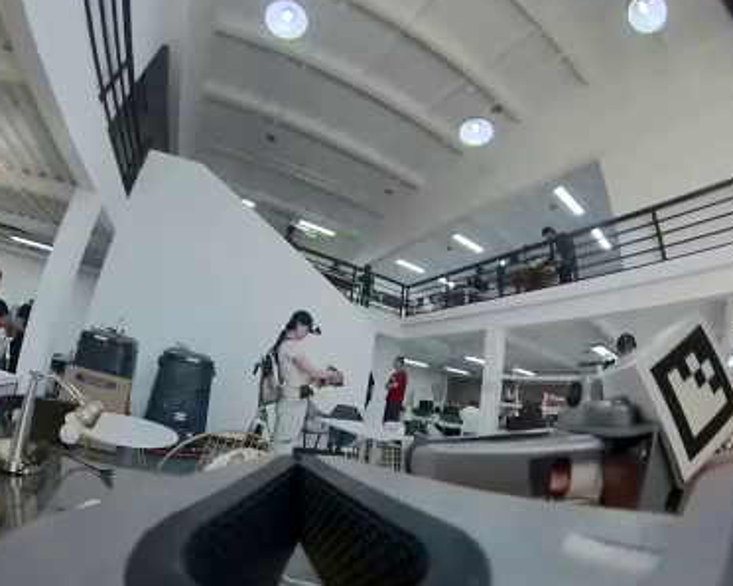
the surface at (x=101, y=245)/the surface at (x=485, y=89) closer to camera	The surface at (x=101, y=245)
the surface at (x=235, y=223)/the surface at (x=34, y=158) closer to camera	The surface at (x=34, y=158)
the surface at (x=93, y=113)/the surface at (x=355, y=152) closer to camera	The surface at (x=93, y=113)
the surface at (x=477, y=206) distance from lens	576 cm
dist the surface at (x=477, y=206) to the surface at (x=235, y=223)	449 cm
